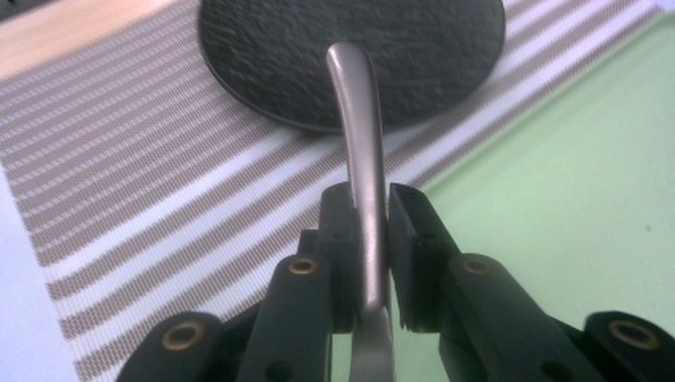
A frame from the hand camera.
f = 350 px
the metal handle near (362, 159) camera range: 10.1 cm
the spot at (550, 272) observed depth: 17.9 cm
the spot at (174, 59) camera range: 24.6 cm
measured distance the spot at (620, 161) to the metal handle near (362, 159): 19.5 cm
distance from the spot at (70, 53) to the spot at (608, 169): 37.0 cm
